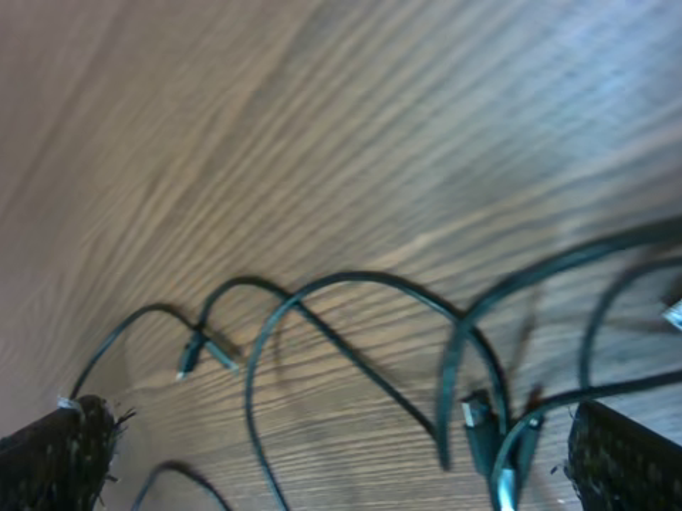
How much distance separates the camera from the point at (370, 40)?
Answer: 20.8cm
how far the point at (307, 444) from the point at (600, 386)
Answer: 18.2cm
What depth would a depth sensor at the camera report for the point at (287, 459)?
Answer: 31.3cm
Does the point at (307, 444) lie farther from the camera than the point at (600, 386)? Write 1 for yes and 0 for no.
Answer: 1
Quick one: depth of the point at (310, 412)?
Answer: 29.0cm
